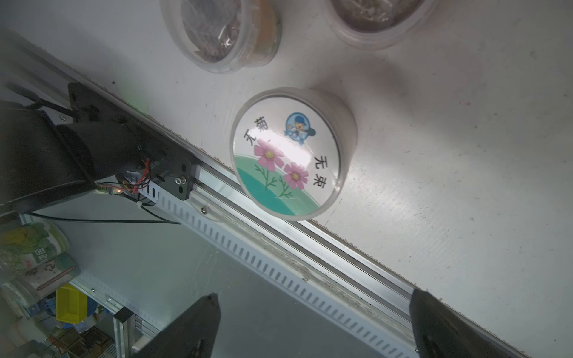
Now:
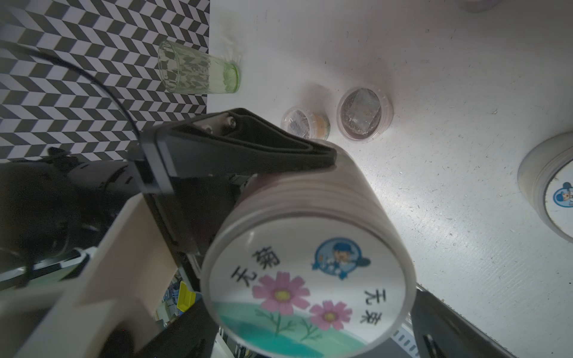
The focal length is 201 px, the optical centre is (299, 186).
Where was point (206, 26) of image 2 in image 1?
out of view
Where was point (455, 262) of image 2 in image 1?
[471, 255]
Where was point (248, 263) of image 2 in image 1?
moved
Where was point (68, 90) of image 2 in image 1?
out of view
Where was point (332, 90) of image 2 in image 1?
out of view
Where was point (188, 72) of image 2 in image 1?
out of view
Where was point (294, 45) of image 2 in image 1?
out of view
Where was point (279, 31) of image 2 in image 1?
out of view
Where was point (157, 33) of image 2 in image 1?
out of view
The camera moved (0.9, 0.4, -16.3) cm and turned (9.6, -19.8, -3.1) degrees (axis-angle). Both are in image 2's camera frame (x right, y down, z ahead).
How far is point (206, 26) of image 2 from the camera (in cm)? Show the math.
In image 1: out of view, so can't triangulate
Depth ≈ 50.7 cm
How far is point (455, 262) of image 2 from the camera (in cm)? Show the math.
In image 1: (471, 255)
Lens distortion: small
Corrected for the turn = (471, 255) rotated by (-9.6, 19.8, 3.1) degrees = (682, 369)
Shift in x = 682 − 455 = 227 px
Pixels from centre = 682 − 299 = 383 px
Depth = (focal length × move right − pixels from centre × move ahead) / shift = (201 × 0.9 − 383 × (-16.3)) / 227 = (180.9 − (-6242.9)) / 227 = 6423.8 / 227 = 28.3 cm
